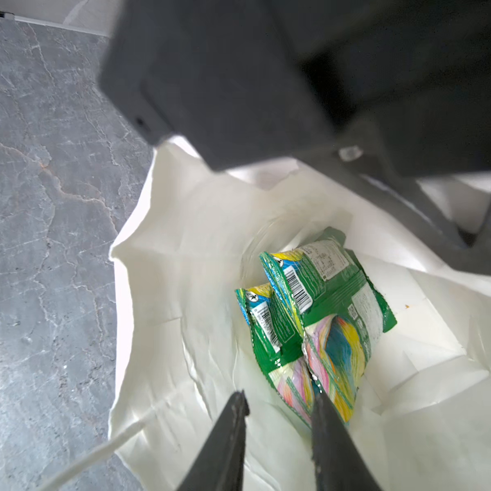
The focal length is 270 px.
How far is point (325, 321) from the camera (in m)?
0.213
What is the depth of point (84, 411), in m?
0.217
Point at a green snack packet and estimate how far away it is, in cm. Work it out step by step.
Position in the image: (280, 359)
Edge pixels: (257, 362), (301, 348)
Size in the image = √((301 − 257)² + (362 − 348)²) = 46 px
True size ≈ 3.4 cm
Depth = focal length × true size ÷ size in the image = 270 × 3.4 ÷ 46 = 20.0 cm
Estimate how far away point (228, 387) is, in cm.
17.8
